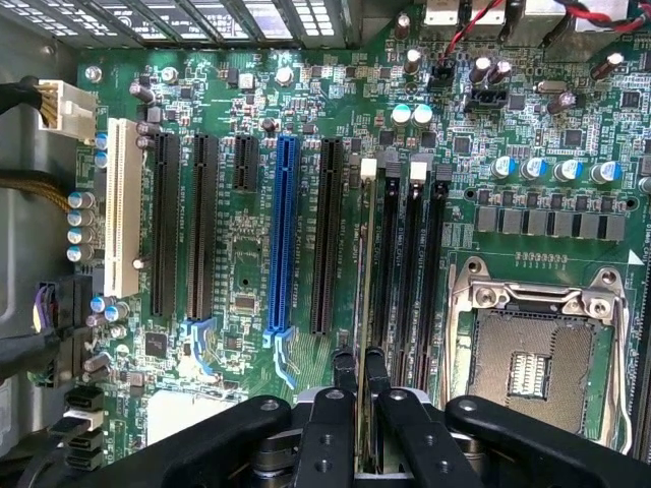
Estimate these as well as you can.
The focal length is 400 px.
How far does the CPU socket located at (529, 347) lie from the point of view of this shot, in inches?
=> approx. 7.0 inches
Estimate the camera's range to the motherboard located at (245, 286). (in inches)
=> approx. 7.8 inches
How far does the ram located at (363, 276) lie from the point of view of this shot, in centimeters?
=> approx. 18.7 centimeters
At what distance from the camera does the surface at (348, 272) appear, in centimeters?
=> approx. 18.9 centimeters
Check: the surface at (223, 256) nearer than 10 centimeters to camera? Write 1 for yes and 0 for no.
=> 0
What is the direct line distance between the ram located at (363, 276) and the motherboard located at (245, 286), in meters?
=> approx. 0.059 meters
